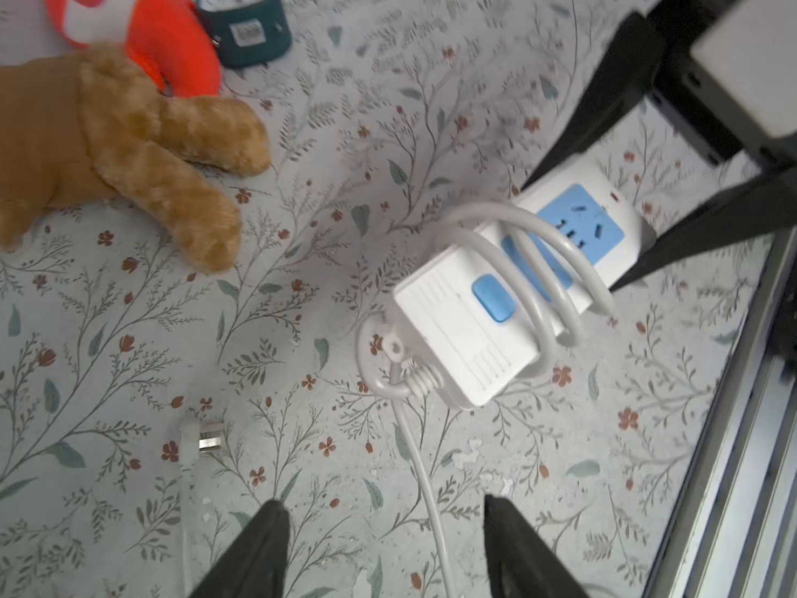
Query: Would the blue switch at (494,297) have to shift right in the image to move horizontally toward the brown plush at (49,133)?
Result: no
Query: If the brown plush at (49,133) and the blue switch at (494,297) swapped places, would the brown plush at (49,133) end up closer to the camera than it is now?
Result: yes
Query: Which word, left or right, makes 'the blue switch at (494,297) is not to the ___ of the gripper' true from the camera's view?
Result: left
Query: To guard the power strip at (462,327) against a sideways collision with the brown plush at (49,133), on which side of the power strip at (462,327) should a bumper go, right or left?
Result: left
